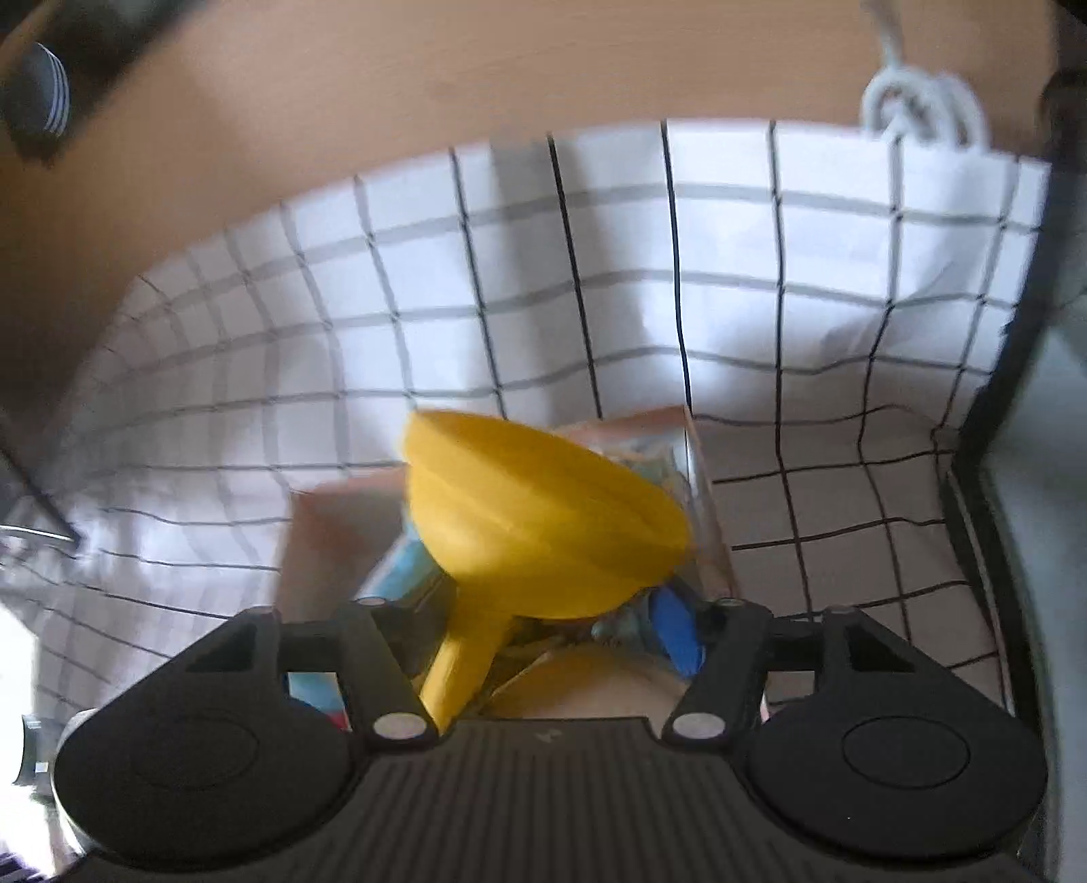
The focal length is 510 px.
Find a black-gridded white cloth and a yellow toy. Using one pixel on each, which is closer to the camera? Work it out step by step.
Black-gridded white cloth: pixel (821, 289), depth ≈ 19.2 cm
Yellow toy: pixel (537, 526), depth ≈ 11.5 cm
Comparison: 11.5 < 19.2
Closer to the camera: yellow toy
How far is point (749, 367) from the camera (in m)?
0.232
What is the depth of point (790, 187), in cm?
16.8
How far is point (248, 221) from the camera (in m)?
0.218
